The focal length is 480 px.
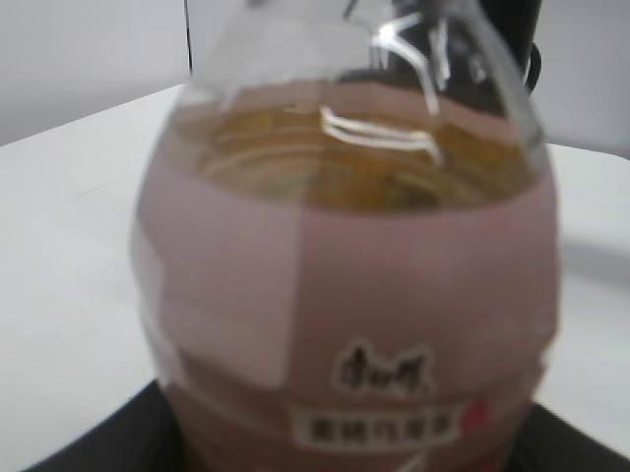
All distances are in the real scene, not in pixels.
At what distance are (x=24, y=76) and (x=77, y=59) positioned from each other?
0.069 meters

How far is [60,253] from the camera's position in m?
0.334

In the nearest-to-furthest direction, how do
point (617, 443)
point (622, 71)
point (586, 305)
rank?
point (617, 443), point (586, 305), point (622, 71)

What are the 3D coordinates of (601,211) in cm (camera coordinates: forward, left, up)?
(41.3, -24.3, 0.7)

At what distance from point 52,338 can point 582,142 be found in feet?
1.764

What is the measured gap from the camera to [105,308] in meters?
0.290

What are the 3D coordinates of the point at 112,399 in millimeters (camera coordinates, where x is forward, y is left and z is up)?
(234, 97, -86)

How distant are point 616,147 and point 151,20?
0.595 metres

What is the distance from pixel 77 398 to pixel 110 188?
0.731 feet

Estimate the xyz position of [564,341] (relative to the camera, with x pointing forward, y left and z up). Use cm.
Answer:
(27.8, -14.2, -6.9)

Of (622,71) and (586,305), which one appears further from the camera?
(622,71)

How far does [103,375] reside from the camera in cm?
24.8

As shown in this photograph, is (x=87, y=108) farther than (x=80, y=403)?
Yes

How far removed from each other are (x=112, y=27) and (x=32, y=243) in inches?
15.22

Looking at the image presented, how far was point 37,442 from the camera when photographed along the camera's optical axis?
0.699ft

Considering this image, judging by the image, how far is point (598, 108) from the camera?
51.5 cm

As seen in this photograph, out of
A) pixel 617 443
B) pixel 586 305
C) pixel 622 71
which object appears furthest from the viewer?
pixel 622 71

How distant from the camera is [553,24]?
503 mm

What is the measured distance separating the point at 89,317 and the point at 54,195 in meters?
0.165

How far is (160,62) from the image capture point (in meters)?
0.700

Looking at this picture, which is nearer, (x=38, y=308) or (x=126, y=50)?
(x=38, y=308)

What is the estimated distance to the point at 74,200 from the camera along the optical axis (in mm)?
396

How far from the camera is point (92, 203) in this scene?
0.395m
